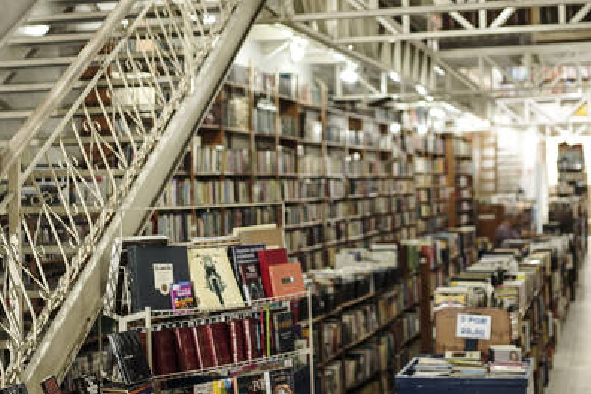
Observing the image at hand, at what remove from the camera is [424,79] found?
11966 mm

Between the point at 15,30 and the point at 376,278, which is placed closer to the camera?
the point at 15,30

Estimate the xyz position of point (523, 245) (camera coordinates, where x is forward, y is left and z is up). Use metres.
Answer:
(11.76, -2.92, -0.62)

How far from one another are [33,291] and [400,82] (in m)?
8.06

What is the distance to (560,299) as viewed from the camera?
485 inches

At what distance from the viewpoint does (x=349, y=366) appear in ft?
24.3

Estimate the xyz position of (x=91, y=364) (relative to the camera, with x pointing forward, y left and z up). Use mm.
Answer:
(5732, 1257, -1036)

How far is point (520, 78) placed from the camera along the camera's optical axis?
18.8 m

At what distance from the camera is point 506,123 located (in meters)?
22.0

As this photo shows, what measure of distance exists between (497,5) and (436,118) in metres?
11.5

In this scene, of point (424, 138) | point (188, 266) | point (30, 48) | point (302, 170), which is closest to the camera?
point (188, 266)

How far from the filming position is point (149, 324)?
4111 millimetres

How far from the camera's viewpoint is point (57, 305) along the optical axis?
4027 millimetres

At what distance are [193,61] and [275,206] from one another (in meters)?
3.56

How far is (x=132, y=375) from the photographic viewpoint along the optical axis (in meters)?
3.75

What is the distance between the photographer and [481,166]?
83.3 feet

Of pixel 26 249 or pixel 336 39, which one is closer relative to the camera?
pixel 26 249

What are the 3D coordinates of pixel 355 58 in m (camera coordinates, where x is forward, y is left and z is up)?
(9.13, -0.60, 1.37)

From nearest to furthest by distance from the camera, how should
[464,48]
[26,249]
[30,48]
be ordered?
[26,249] → [30,48] → [464,48]

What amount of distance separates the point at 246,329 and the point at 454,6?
313 cm

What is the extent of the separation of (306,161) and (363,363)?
2.84 m

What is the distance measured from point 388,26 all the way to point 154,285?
4.41 meters

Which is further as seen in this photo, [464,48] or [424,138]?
[424,138]
